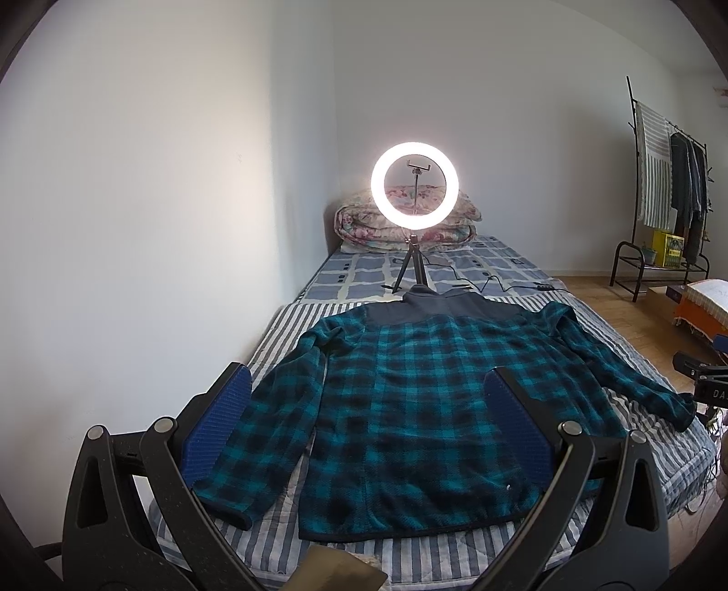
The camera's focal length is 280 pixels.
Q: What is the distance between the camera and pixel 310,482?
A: about 30.4cm
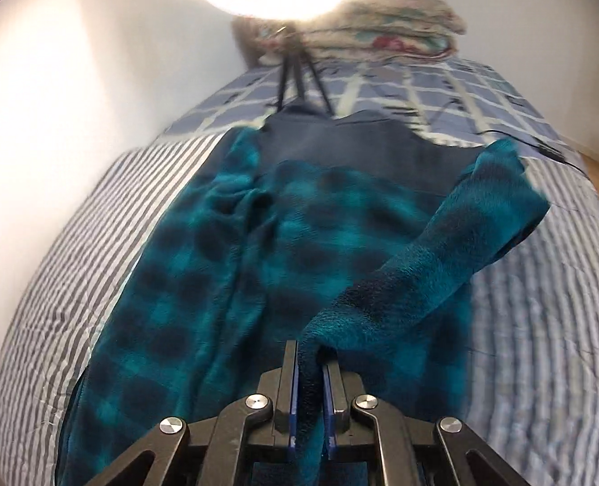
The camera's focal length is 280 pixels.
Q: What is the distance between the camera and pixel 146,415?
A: about 14.8cm
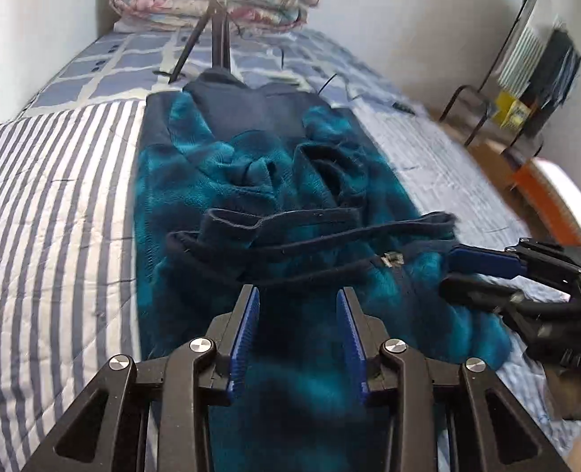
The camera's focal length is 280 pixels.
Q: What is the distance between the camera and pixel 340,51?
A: about 92.2cm
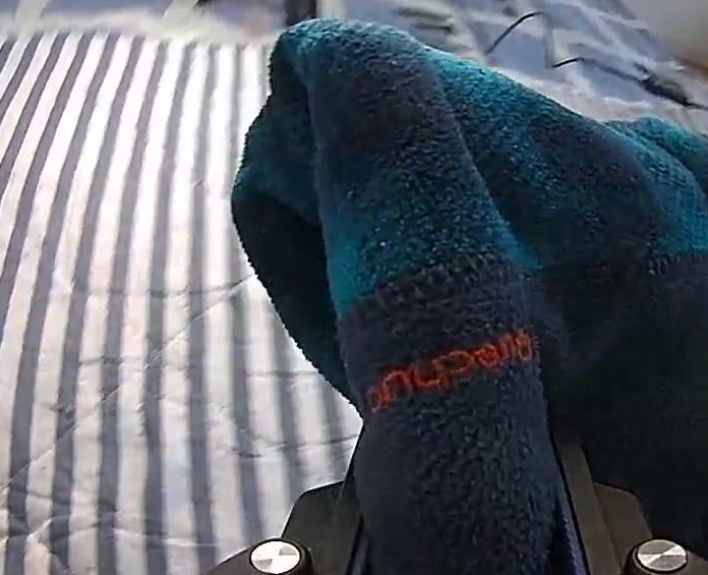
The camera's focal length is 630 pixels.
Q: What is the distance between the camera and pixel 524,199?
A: about 11.3cm
